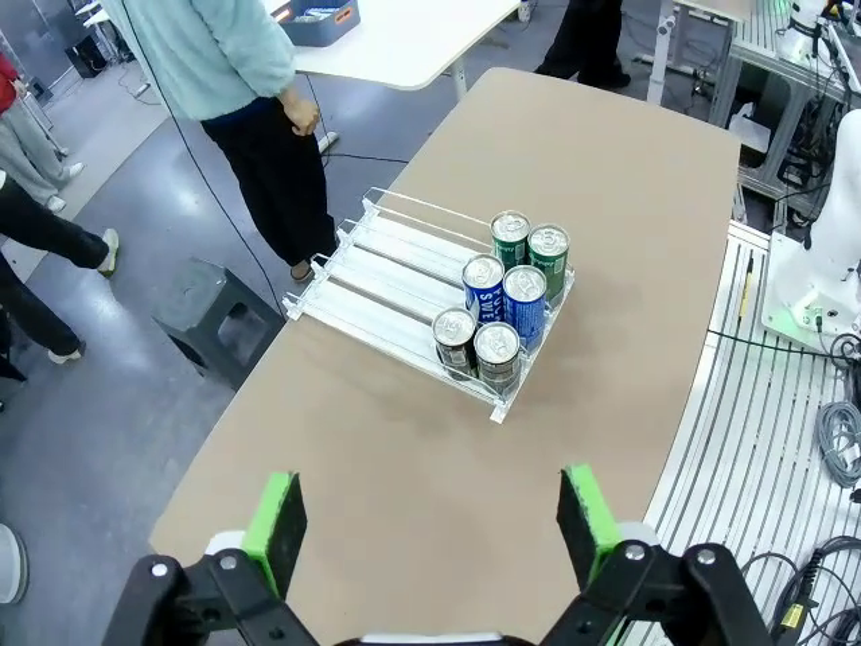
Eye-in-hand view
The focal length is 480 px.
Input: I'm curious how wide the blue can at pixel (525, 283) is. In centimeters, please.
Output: 4.9 centimeters
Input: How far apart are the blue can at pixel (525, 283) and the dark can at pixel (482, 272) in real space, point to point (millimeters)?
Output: 54 millimeters
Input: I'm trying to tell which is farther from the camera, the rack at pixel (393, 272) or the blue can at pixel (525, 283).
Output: The rack
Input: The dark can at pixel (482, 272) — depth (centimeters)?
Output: 57.6 centimeters
